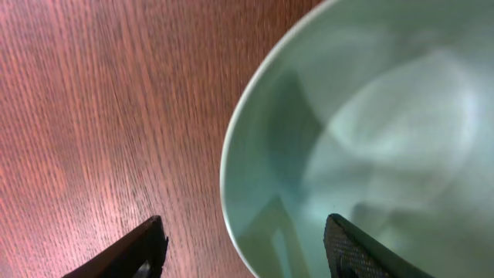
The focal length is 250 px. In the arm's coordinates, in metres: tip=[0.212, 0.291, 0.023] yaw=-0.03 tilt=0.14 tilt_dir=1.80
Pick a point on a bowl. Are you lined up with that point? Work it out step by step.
Bowl: pixel (359, 139)
Spot straight below the gripper: (248, 184)
Gap right in the image ≈ 0.051 m
Gap up in the image ≈ 0.026 m
Image right, in the arm's axes = (cos(yaw), sin(yaw)) = (cos(-0.03), sin(-0.03)) = (1.000, -0.030)
Image up, in the arm's axes = (-sin(yaw), cos(yaw)) = (0.030, 1.000)
Move = gap right × image right + gap up × image up = 0.051 × (1.000, -0.030) + 0.026 × (0.030, 1.000) = (0.052, 0.024) m
Target = tip + move = (0.212, 0.291) + (0.052, 0.024) = (0.264, 0.315) m
Length of the move = √(0.052² + 0.024²) = 0.057 m
Lined up (within 0.02 m)? 0.057 ≥ 0.02, so no
